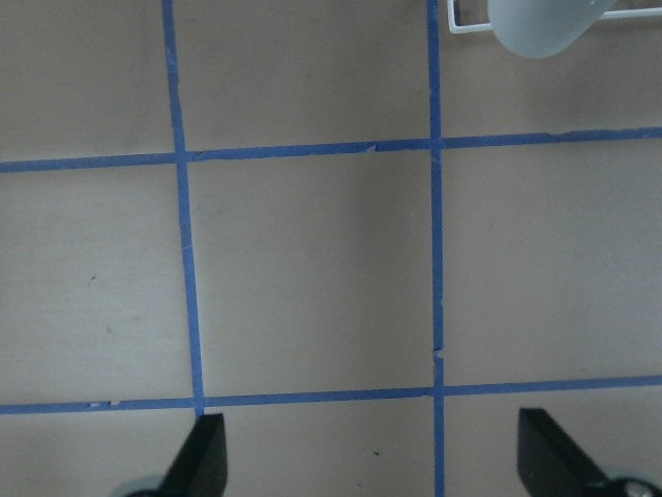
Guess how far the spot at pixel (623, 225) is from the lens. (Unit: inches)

Looks like 18.0 inches.

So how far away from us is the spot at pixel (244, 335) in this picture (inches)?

The camera is 18.7 inches from the spot at pixel (244, 335).

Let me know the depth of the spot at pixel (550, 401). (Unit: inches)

Looks like 18.9 inches.

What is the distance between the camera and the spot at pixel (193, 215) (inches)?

The camera is 18.1 inches from the spot at pixel (193, 215).

